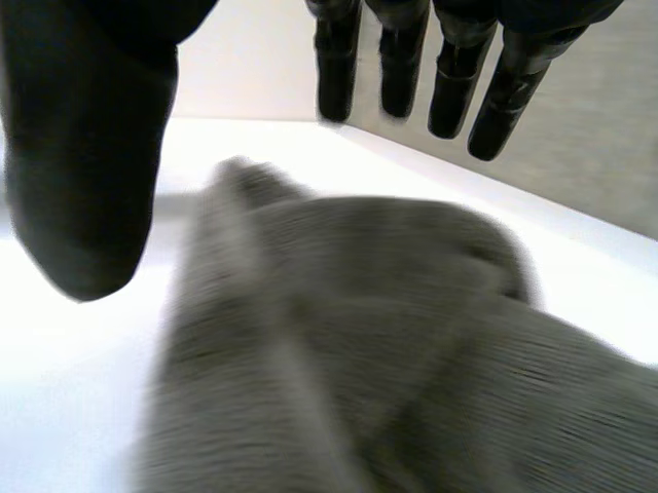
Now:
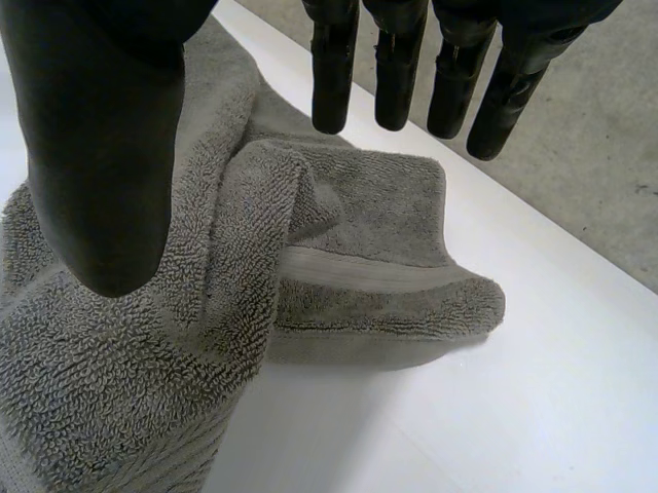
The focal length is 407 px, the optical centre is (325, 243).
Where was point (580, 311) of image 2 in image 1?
out of view
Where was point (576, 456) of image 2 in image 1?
out of view
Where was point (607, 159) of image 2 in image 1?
out of view
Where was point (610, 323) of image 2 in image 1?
out of view
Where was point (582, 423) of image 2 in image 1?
out of view
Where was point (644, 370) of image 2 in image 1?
out of view
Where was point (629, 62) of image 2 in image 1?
out of view
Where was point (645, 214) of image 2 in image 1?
out of view
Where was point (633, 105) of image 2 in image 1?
out of view
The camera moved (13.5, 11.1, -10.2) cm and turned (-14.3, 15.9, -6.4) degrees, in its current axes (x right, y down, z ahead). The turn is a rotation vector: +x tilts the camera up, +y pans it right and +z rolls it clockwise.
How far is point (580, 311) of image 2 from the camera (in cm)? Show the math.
Match in image 1: out of view, so can't triangulate
Estimated depth ≈ 41.3 cm
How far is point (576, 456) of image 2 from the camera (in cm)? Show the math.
Match in image 1: out of view, so can't triangulate
Estimated depth ≈ 25.2 cm
